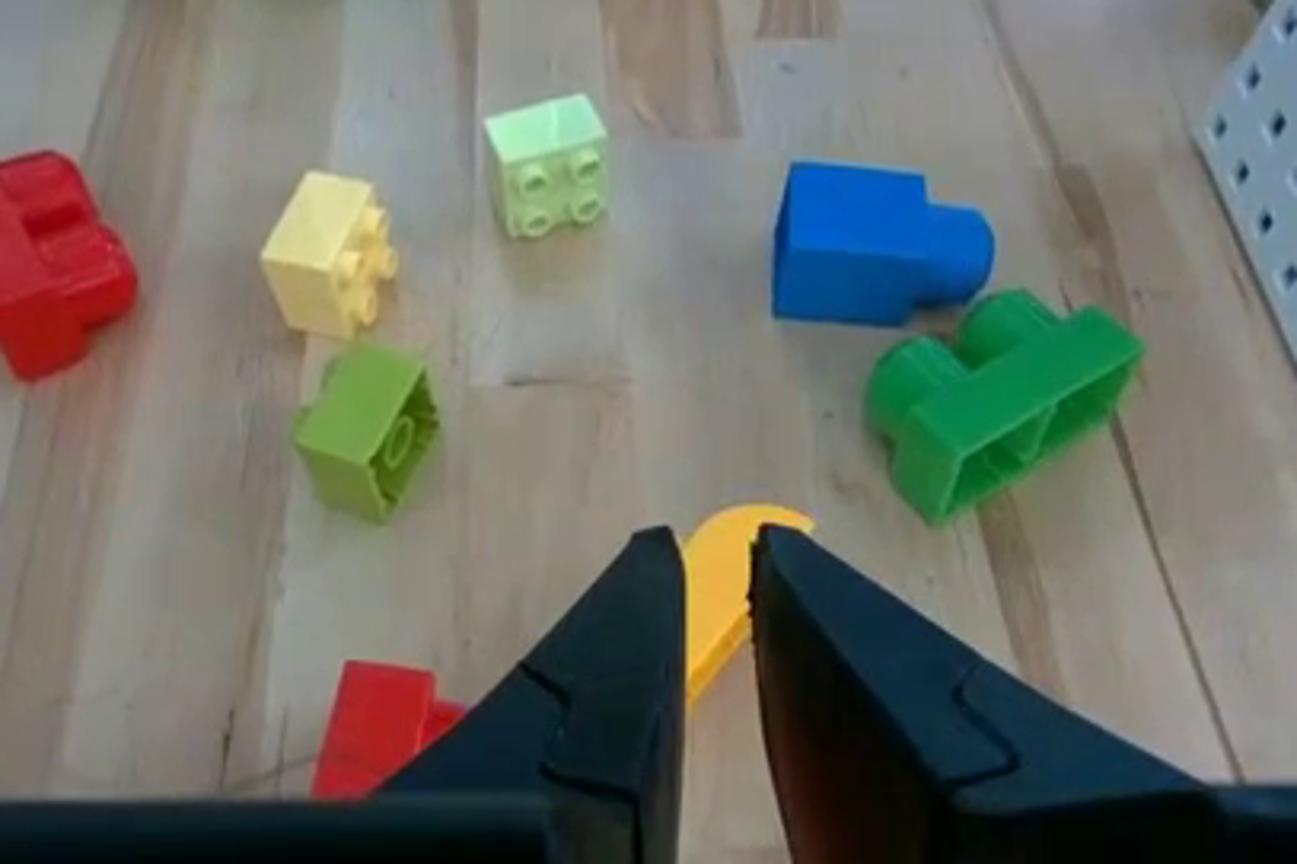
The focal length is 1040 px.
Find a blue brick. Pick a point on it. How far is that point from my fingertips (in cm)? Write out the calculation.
Where the fingertips would meet: pixel (743, 588), depth: about 10.9 cm
Blue brick: pixel (881, 256), depth: about 27.6 cm
Ahead = object depth - fingertip depth = 27.6 - 10.9 = 16.7 cm
Right of the fingertips: about 5.3 cm
Down from the fingertips: about -5.9 cm
Total distance = sqrt(ahead^2 + right^2 + down^2) = sqrt(16.7^2 + 5.3^2 + (-5.9)^2) = 18.5 cm
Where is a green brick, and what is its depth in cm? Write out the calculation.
Position in the image: (364, 435)
Edges: (325, 501), (406, 357)
Apparent span = sqrt((406 - 325)^2 + (501 - 357)^2) = 165 px
Real span: about 4.1 cm
Distance = focal length * real span / apparent span = 1040 * 4.1 / 165 = 25.8 cm
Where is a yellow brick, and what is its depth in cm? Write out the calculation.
Position in the image: (329, 256)
Edges: (298, 330), (366, 182)
Apparent span = sqrt((366 - 298)^2 + (330 - 182)^2) = 163 px
Real span: about 4.5 cm
Distance = focal length * real span / apparent span = 1040 * 4.5 / 163 = 28.7 cm
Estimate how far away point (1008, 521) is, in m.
0.27
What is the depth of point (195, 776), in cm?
23.0
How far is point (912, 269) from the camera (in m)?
0.28
